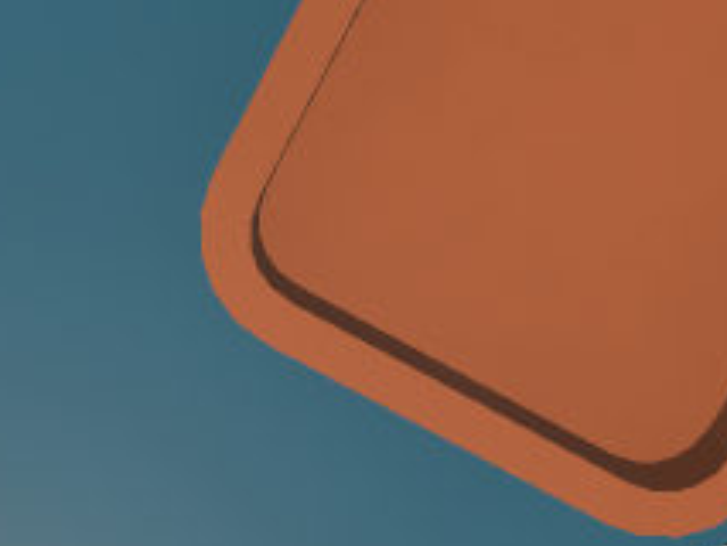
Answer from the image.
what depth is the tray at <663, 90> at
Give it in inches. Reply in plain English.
About 7.1in.

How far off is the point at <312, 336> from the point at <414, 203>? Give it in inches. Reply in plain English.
Roughly 1.0in.

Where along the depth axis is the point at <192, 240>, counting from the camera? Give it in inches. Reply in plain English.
7.4in.

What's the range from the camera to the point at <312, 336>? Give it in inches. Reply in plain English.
Estimated at 6.8in.

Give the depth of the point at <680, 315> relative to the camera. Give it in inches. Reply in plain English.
Close to 7.3in.

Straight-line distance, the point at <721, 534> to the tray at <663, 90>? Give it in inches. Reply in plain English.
~2.6in

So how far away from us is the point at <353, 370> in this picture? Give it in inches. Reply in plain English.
Looks like 6.9in.

